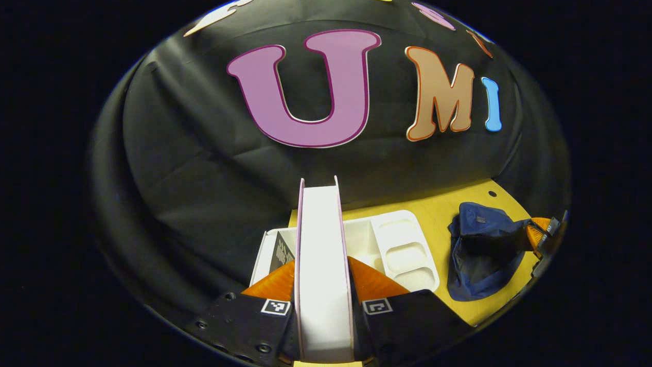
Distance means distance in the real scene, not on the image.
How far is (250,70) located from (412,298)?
1.464 ft

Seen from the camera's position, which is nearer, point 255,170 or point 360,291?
point 360,291

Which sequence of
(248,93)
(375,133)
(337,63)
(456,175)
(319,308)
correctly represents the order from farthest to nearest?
(456,175)
(375,133)
(248,93)
(337,63)
(319,308)

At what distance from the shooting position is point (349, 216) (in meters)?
0.596

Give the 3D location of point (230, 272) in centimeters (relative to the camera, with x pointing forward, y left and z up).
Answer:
(43.8, 34.4, -35.8)

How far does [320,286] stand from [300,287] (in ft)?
0.044

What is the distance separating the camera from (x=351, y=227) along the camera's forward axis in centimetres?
35.4

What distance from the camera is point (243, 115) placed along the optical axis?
33.0 cm

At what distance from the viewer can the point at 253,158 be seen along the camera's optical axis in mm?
417

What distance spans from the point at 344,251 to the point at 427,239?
1.602 feet

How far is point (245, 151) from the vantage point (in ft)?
1.305

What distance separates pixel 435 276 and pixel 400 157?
371mm

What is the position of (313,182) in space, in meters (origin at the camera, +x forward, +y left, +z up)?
(0.499, 0.039, 0.002)

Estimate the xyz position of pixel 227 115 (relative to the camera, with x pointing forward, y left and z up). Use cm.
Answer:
(31.9, 23.9, 19.2)

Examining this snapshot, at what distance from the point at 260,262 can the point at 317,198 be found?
0.172 m

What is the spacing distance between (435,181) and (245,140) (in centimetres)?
65.9

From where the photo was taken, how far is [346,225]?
34.9cm

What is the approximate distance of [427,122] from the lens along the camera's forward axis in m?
0.356

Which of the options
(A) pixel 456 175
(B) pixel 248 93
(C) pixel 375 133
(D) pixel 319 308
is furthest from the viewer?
(A) pixel 456 175

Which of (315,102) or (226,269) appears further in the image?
(226,269)

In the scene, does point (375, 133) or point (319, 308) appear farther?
point (375, 133)

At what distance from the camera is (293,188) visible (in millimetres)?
513

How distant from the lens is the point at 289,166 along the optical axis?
449mm
